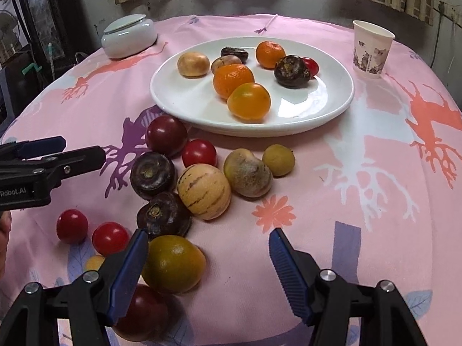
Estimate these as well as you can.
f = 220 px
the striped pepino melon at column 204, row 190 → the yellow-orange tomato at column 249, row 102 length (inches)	4.0
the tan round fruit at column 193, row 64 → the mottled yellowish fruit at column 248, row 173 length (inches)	7.9
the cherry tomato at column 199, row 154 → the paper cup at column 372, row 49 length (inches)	11.9
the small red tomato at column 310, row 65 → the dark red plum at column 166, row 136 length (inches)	8.4
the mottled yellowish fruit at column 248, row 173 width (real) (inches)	1.6
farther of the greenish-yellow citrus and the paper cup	paper cup
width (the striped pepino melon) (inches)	1.3
